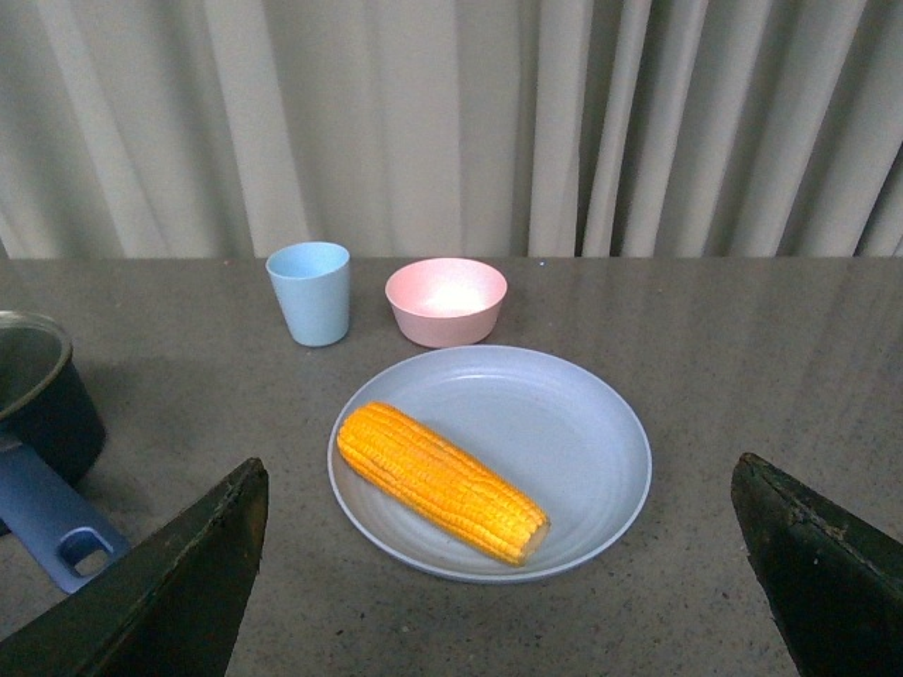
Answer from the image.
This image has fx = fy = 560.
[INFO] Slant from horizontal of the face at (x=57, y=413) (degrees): 84°
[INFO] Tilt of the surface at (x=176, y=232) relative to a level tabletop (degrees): 82°
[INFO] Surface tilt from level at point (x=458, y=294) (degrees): 58°
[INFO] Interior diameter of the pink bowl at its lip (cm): 11 centimetres
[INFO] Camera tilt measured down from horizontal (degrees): 33°
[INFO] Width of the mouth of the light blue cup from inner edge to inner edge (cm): 7 centimetres
